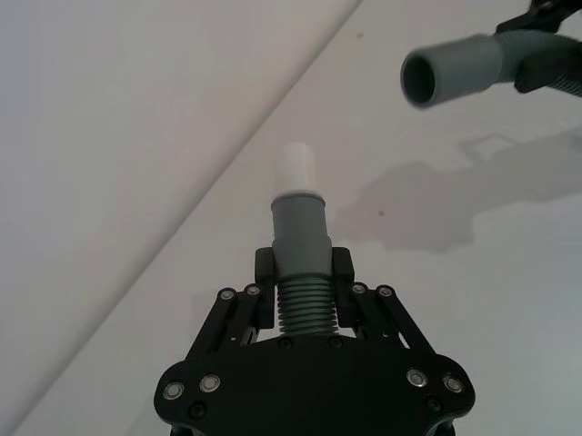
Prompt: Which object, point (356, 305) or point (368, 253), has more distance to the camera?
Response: point (368, 253)

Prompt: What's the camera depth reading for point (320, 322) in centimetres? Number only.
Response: 14.2

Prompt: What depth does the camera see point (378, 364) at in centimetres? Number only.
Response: 9.7

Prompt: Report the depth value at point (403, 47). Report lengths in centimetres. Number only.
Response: 45.4

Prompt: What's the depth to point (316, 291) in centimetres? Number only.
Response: 14.6

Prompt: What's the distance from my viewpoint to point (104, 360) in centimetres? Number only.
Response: 24.6

